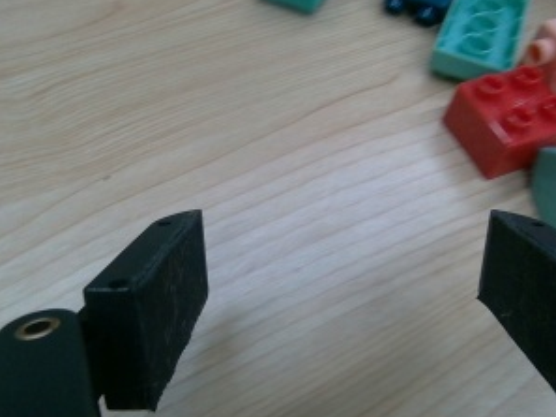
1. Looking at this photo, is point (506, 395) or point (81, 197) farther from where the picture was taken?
Point (81, 197).
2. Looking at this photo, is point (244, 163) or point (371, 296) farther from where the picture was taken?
Point (244, 163).
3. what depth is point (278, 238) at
0.130m.
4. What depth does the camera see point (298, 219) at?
0.133m.
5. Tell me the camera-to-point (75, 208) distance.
0.135m.
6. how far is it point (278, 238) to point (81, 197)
0.066m.
